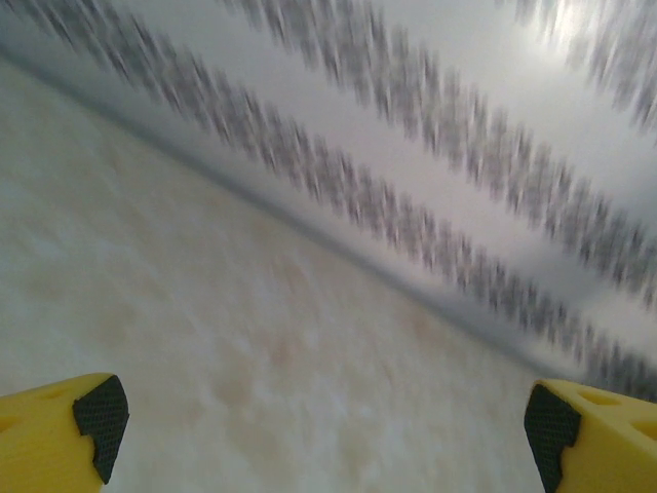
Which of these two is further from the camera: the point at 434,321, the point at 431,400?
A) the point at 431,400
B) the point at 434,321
B
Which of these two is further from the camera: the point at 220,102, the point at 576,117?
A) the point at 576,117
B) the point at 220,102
B
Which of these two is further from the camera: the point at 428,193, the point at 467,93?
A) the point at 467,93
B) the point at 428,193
B
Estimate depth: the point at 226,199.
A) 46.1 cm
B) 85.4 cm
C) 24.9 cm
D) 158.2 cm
A
